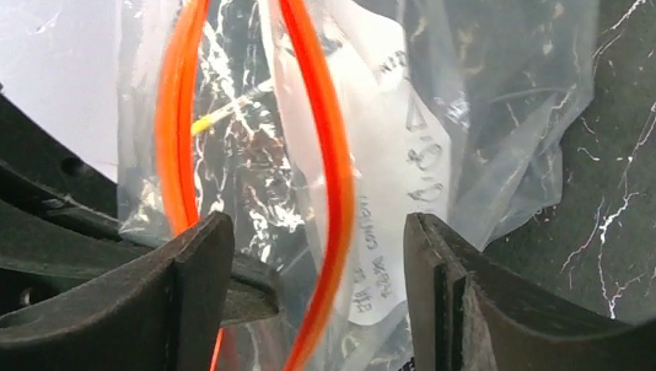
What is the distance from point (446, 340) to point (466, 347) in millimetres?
13

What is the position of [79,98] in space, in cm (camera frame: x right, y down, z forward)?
(-28.6, -10.0, 61.7)

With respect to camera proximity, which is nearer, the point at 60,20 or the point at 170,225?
the point at 170,225

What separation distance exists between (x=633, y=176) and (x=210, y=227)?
0.244 meters

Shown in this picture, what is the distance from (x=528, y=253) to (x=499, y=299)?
10.26 inches

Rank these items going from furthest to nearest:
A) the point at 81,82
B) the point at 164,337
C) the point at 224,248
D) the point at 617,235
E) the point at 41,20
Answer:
the point at 81,82 > the point at 41,20 > the point at 617,235 > the point at 224,248 > the point at 164,337

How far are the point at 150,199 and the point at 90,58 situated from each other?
1.655ft

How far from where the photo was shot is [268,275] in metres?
0.182

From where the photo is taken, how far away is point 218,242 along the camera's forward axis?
0.135 metres

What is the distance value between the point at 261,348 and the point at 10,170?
0.102 meters

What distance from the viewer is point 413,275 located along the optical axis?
0.128m

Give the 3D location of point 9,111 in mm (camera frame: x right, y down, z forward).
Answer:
(-101, -24, 170)

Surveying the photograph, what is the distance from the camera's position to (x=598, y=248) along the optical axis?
295 millimetres

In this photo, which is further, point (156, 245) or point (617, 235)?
point (617, 235)

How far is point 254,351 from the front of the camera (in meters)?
0.198

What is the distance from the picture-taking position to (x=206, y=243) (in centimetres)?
12.3

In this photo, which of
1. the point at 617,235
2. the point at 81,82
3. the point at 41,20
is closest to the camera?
the point at 617,235

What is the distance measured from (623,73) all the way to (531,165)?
0.074 m

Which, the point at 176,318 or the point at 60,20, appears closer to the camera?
the point at 176,318

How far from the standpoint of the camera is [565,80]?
0.993 ft

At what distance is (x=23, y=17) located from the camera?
54.3cm

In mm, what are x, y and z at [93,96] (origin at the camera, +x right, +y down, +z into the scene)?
(-274, -105, 628)

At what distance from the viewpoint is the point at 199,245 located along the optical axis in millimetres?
117
